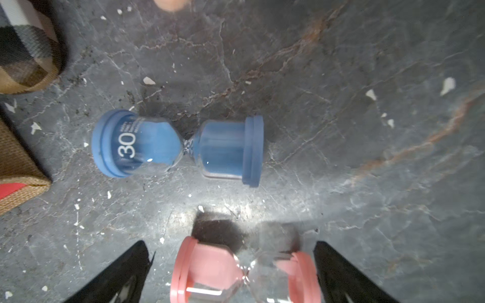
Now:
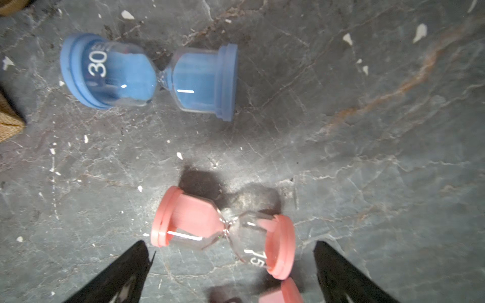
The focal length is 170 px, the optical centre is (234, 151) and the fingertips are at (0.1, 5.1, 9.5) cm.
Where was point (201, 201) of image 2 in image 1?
[218, 249]
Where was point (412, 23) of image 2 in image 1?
[438, 77]
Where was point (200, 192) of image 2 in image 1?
[222, 243]
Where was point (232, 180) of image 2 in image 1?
[255, 231]
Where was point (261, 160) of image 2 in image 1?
[284, 212]
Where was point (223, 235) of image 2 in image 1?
[243, 284]
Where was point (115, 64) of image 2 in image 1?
[142, 140]
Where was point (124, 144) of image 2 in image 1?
[146, 198]
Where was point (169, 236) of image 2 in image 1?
[188, 294]
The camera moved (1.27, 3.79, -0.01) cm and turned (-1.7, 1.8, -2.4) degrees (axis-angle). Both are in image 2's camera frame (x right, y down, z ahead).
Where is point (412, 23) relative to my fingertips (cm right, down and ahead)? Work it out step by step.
Match in image 1: (438, 77)
Lens distortion: small
With the camera's turn undone = (438, 77) rotated by (1.7, -1.8, 2.4) degrees = (431, 82)
Disparity in y = 82 - 23 = 59 px
Pixels from centre = 82 - 151 = -69 px
Depth = (focal length * move down - pixels from centre * move ahead) / disparity = (170 * 3.79 - (-69) * (-0.01)) / 59 = (644.3 - 0.69) / 59 = 643.61 / 59 = 10.9 cm
Right of the camera: about 11.4 cm
Down from the camera: about -7.7 cm
Offset = (right, down, depth) - fingertips = (11.4, -7.7, 10.9) - (0.1, 5.1, 9.5) = (11.3, -12.8, 1.4) cm
If I closed now, would that point be between the fingertips? no
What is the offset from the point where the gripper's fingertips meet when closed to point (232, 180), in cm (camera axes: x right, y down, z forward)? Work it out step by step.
Match in image 1: (255, 231)
Lens distortion: small
With the camera's turn undone = (255, 231) rotated by (1.7, -1.8, 2.4) degrees = (246, 225)
Disparity in y = 225 - 180 = 45 px
Pixels from centre = 225 - 151 = 74 px
Depth = (focal length * move down - pixels from centre * move ahead) / disparity = (170 * 3.79 - 74 * (-0.01)) / 45 = (644.3 - (-0.74)) / 45 = 645.04 / 45 = 14.3 cm
Right of the camera: about -0.2 cm
Down from the camera: about 2.2 cm
Offset = (right, down, depth) - fingertips = (-0.2, 2.2, 14.3) - (0.1, 5.1, 9.5) = (-0.3, -2.9, 4.8) cm
If I closed now, would that point be between the fingertips? no
